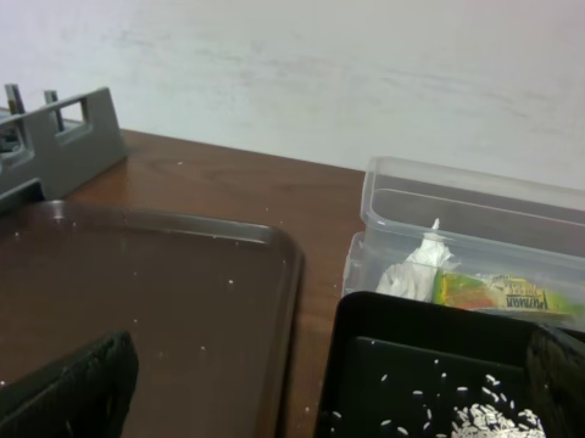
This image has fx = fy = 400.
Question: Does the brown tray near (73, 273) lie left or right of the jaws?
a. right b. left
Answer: b.

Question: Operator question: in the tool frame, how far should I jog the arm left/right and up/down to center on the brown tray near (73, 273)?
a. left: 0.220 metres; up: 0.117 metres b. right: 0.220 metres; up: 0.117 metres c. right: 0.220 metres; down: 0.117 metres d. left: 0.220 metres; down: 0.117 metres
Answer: d.

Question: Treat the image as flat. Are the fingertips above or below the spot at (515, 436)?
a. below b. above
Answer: b.

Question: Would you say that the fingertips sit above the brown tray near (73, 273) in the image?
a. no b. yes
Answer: a.

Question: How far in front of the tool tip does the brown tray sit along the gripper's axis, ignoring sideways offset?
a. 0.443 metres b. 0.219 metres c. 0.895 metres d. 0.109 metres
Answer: b.

